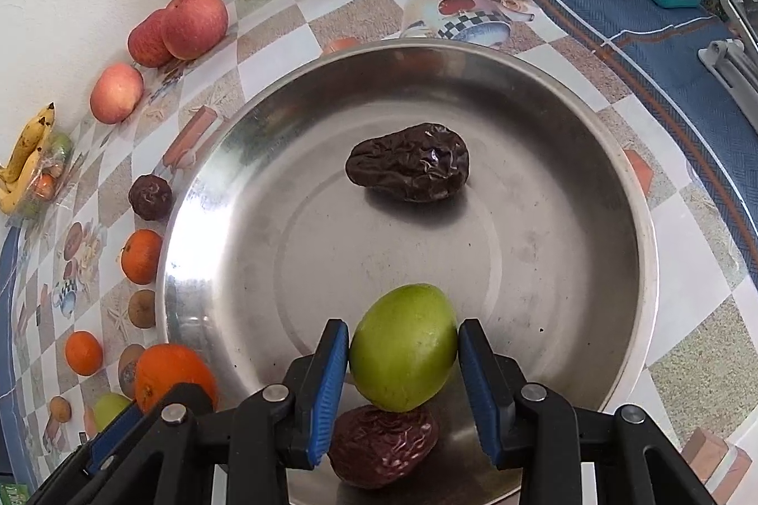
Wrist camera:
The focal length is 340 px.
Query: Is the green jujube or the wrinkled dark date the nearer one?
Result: green jujube
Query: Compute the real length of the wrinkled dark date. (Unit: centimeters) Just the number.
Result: 5.3
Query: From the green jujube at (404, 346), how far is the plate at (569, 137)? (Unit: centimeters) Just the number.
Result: 11.1
